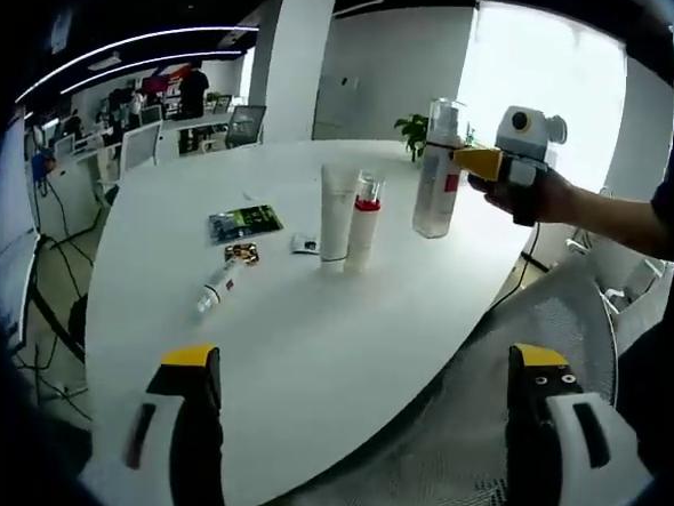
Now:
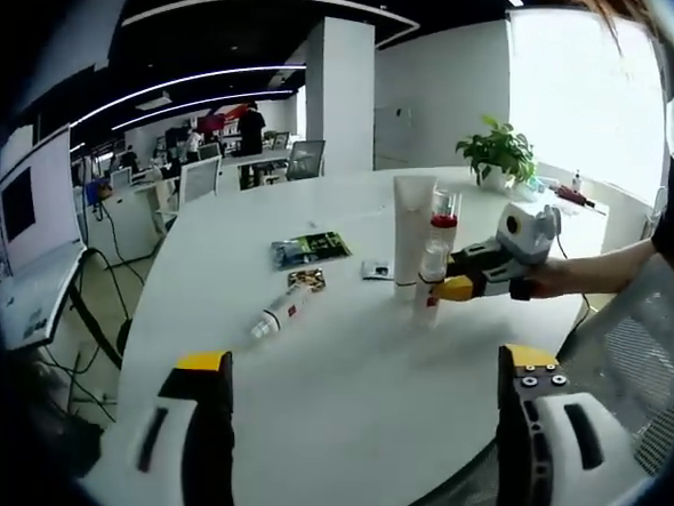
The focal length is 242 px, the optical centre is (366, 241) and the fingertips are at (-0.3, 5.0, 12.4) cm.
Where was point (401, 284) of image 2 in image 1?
[327, 260]
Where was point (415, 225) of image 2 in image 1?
[340, 208]
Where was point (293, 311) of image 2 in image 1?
[230, 285]
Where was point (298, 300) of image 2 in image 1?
[235, 275]
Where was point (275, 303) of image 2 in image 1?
[214, 277]
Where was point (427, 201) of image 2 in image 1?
[352, 187]
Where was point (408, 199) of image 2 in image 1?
[334, 184]
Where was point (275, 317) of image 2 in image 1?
[215, 291]
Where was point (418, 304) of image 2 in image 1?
[344, 278]
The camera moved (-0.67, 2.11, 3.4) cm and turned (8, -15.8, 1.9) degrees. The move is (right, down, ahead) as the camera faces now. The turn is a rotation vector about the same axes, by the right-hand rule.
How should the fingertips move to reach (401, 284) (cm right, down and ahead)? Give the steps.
Same point in image 1: (327, 260)
Lens distortion: too large to triangulate
Depth ≈ 34.2 cm
Right of the camera ≈ 5.0 cm
Down from the camera ≈ 6.3 cm
Offset = (right, down, depth) - fingertips = (5.0, 6.3, 34.2) - (-0.3, 5.0, 12.4) = (5.3, 1.3, 21.8) cm
Is that point where the fingertips would close? no
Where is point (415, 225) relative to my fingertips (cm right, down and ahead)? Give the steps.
Same point in image 1: (340, 208)
Lens distortion: small
With the camera's turn undone = (340, 208) rotated by (-8, 15.8, -1.9) degrees = (407, 242)
Disparity in y = 242 - 225 = 17 px
Pixels from centre = 242 - 241 = 1 px
Depth = (focal length * move down - pixels from centre * move ahead) / disparity = (242 * 2.11 - 1 * 3.4) / 17 = (510.62 - 3.4) / 17 = 507.22 / 17 = 29.8 cm
Right of the camera = (x - centre x) * depth / focal length = (415 - 366) * 29.8 / 242 = 6.0 cm
Down from the camera = (y - centre y) * depth / focal length = (225 - 241) * 29.8 / 242 = -2.0 cm
Offset = (right, down, depth) - fingertips = (6.0, -2.0, 29.8) - (-0.3, 5.0, 12.4) = (6.3, -7.0, 17.4) cm
Is that point where the fingertips would close? no
